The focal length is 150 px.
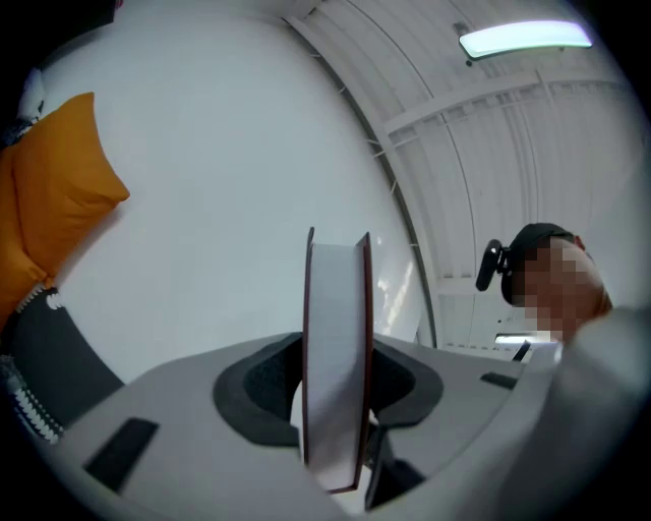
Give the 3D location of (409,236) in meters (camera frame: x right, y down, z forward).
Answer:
(0.899, -0.262, 1.538)

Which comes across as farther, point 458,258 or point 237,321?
point 458,258

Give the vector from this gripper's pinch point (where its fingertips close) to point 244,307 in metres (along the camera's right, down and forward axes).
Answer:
(-0.285, 0.107, 0.364)

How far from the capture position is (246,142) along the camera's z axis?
48.8 cm

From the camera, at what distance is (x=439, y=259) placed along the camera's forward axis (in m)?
1.61

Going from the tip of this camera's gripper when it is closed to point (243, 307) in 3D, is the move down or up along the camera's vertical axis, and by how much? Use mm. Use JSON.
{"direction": "down", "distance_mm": 106}

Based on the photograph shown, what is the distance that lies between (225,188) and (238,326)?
472 mm

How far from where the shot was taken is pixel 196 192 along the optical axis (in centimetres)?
38.3

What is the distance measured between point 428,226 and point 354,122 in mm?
1268

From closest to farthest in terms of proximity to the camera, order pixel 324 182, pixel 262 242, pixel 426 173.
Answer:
1. pixel 262 242
2. pixel 324 182
3. pixel 426 173

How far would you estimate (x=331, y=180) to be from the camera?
2.591 ft

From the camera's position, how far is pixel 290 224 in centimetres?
61.3

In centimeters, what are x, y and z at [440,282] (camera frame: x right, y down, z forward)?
(144.6, 27.4, 167.0)

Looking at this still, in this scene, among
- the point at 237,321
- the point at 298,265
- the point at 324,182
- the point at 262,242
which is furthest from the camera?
the point at 324,182

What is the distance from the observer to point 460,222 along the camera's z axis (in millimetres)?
1231

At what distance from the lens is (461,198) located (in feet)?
3.63

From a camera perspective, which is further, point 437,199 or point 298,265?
point 437,199

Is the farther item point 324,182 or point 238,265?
point 324,182

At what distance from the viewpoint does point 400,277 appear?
4.227 ft

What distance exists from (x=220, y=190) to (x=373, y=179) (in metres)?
1.09

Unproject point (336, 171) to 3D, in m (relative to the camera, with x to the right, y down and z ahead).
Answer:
(0.057, -0.525, 0.826)

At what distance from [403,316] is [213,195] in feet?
5.25

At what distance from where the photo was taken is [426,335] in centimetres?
213.4

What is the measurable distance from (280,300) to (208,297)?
0.25 metres

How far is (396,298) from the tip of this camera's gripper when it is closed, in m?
1.28

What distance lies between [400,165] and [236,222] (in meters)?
1.34

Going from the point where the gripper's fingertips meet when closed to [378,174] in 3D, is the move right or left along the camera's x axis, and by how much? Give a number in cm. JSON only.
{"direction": "right", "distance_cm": 44.8}
